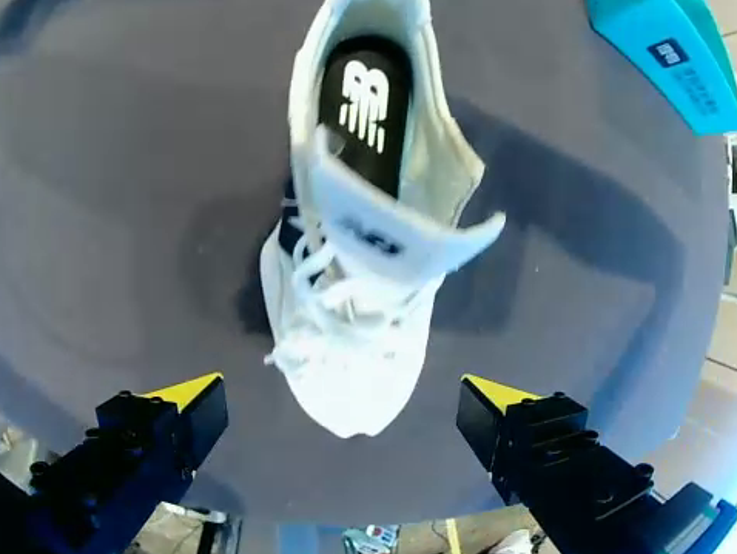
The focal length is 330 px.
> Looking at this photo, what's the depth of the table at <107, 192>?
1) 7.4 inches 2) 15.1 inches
1) 7.4 inches
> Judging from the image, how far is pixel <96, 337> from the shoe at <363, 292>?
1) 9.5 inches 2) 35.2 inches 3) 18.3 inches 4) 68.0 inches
1) 9.5 inches
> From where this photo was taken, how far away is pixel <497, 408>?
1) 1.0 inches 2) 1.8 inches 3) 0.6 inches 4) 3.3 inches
4) 3.3 inches
